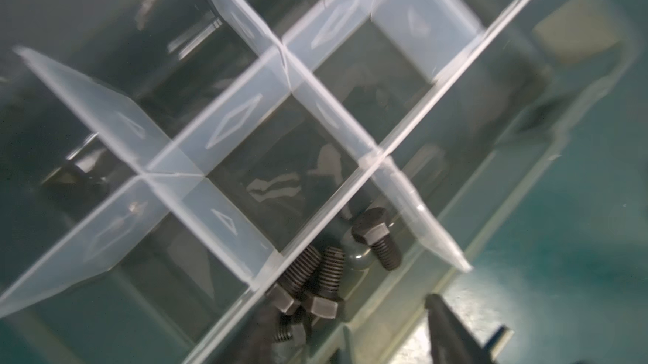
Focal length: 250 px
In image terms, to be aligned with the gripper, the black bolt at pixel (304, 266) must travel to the right.
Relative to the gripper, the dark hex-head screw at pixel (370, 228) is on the right.
